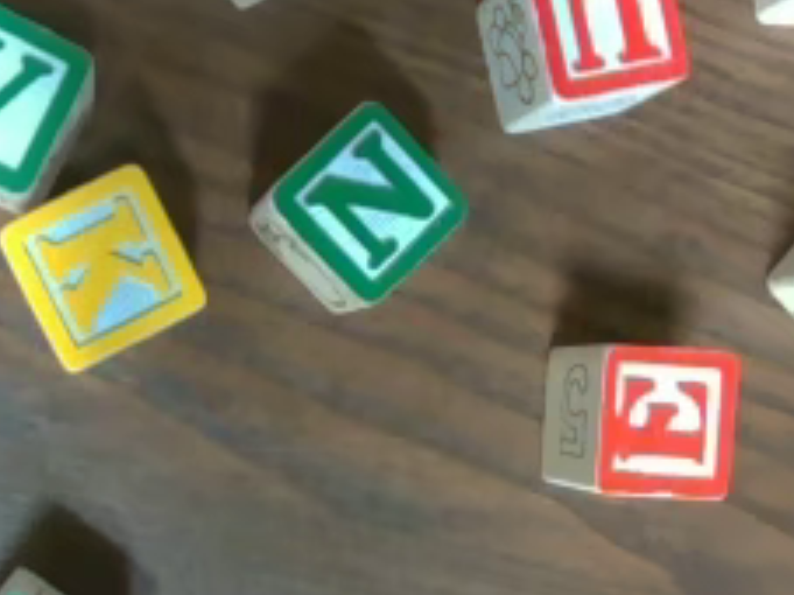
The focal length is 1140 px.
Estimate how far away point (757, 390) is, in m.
0.264
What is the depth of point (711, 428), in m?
0.230
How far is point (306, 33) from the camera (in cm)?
24.8
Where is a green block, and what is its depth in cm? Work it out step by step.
Location: (365, 208)
Endpoints: (309, 158), (413, 270)
Span in the image = √((413 - 309)² + (270 - 158)²) = 153 px
Actual span ≈ 3.0 cm
Distance = focal length · actual span / span in the image = 1140 · 3.0 / 153 = 22.4 cm
